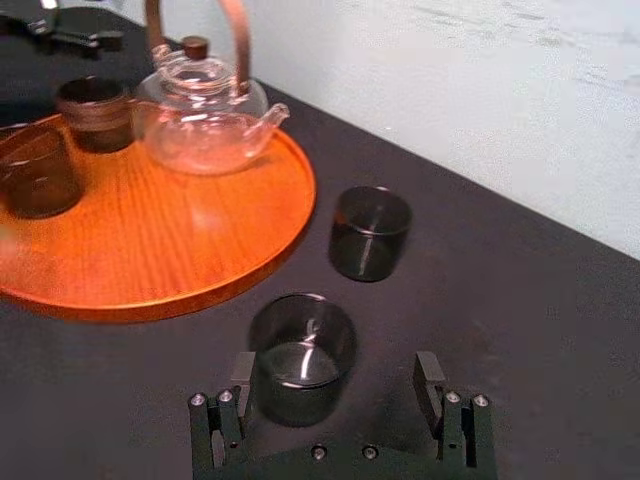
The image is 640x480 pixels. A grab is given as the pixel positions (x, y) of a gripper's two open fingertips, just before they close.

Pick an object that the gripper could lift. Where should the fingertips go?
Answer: [[321, 221], [415, 246]]

